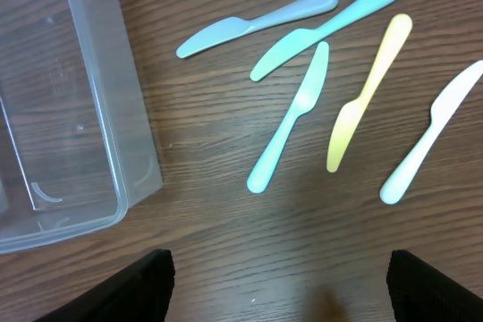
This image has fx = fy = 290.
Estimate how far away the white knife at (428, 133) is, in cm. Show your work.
Real size: about 16.8 cm
Opposite edges: (384, 200), (475, 63)
Apparent size = sqrt((475 - 384)^2 + (200 - 63)^2) = 164 px
Distance from the camera = focal length * real size / apparent size = 290 * 16.8 / 164 = 29.7 cm
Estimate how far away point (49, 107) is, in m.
0.324
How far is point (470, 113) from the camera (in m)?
0.298
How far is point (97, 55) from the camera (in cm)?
22.5
